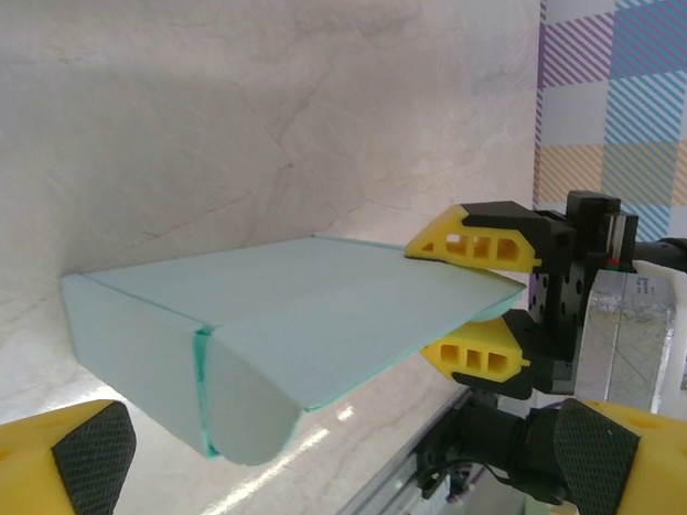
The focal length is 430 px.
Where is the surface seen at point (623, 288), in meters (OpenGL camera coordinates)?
(0.093, -0.010, -0.143)

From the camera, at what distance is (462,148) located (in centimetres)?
44.5

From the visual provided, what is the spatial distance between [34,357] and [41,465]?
0.135 metres

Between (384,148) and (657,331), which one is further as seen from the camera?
(384,148)

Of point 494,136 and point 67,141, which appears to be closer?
point 67,141

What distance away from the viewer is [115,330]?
0.151m

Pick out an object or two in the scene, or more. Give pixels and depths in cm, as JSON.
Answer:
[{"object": "paper box", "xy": [292, 313], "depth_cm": 14.0}]

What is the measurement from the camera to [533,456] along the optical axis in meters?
0.430

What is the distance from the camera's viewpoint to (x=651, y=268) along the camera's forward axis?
17.0cm

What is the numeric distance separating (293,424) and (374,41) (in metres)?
0.295

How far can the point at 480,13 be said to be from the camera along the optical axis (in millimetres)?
442

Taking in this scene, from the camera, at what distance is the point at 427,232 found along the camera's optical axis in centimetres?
22.0

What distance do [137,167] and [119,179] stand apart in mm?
10

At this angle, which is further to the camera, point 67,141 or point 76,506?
point 67,141

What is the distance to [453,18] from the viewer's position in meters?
0.402

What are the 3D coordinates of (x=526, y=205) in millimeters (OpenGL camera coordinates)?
(263, 74, -622)

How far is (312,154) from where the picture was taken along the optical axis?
0.927 ft

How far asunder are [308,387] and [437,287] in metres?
0.095
